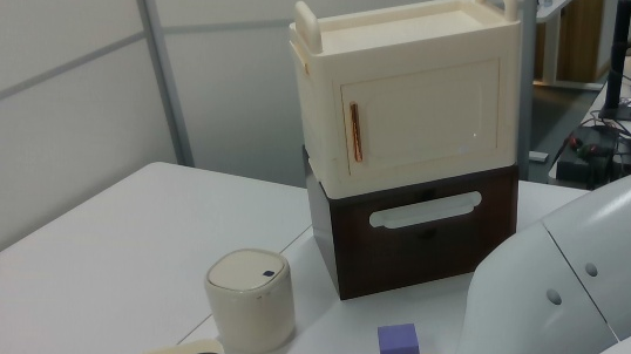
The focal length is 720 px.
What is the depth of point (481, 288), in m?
0.530
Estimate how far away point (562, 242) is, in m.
0.507
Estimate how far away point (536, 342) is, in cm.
49.2
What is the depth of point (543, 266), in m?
0.506
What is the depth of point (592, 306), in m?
0.496
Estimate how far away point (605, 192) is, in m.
0.518
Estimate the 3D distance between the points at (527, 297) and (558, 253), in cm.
3.8
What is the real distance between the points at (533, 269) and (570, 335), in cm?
5.3
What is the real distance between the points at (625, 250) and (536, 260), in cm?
6.0
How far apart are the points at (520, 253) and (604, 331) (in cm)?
8.0
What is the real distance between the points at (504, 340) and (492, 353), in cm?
1.3
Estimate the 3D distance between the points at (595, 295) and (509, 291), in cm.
5.8
